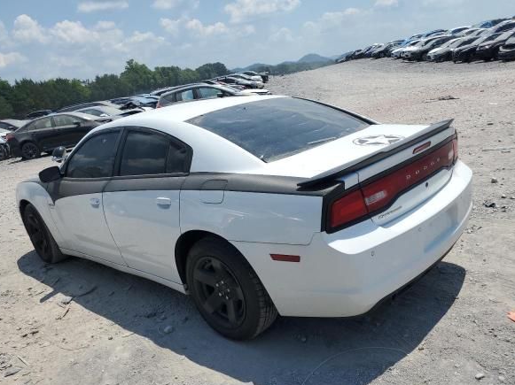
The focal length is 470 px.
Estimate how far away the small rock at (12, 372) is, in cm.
357.2
